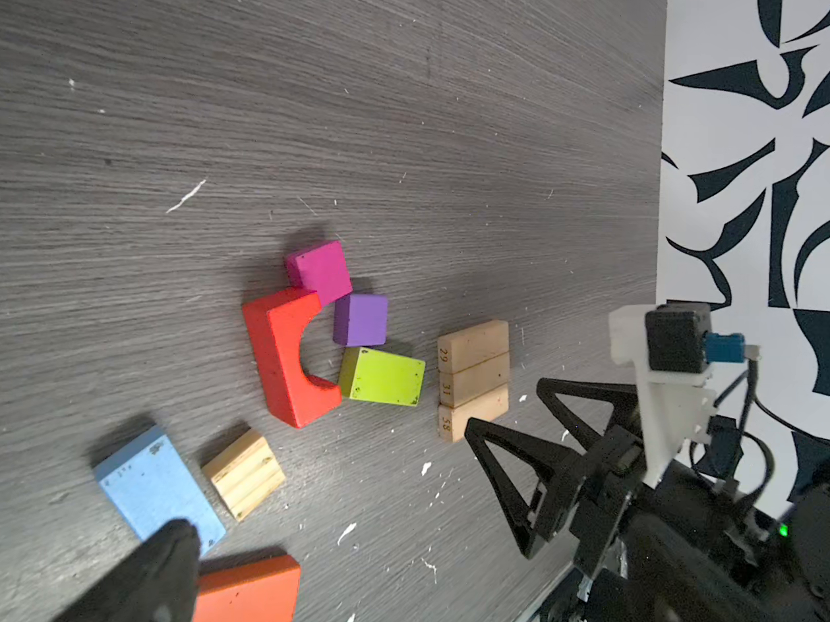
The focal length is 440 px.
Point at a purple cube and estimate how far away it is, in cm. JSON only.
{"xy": [358, 309], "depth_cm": 26.5}
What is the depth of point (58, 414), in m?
0.18
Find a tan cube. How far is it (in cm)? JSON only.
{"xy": [243, 474], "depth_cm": 22.1}
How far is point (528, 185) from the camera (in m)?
0.42
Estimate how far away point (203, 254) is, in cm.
21.5
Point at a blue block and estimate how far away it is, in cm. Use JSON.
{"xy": [151, 487], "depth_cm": 19.1}
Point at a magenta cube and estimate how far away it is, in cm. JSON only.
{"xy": [318, 265], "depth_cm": 24.3}
